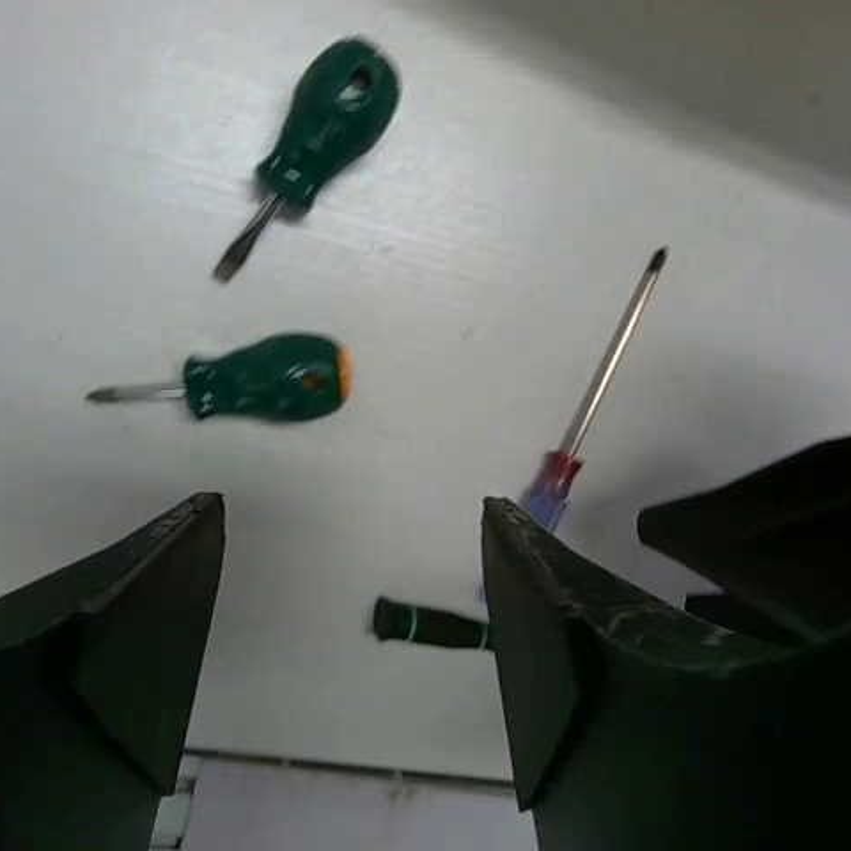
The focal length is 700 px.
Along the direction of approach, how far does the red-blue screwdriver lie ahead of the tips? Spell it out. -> nine centimetres
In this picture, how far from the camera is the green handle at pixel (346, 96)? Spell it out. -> twenty-four centimetres
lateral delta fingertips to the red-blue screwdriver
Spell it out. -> right by eight centimetres
